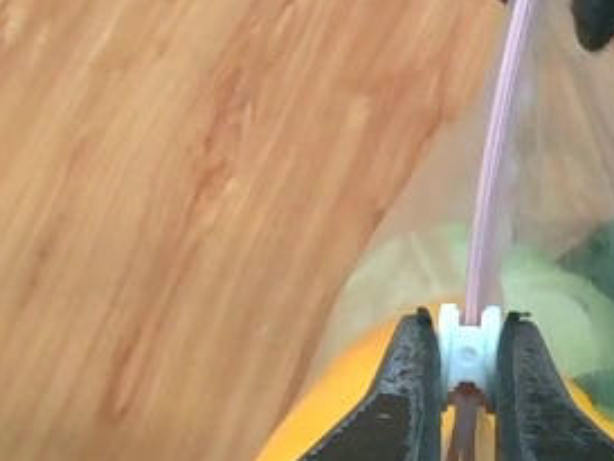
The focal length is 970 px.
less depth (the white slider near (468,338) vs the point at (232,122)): the white slider near (468,338)
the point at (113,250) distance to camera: 561 mm
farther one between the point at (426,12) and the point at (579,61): the point at (426,12)
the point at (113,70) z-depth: 613 mm
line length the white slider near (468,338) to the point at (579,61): 77 mm
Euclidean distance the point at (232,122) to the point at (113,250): 96 mm
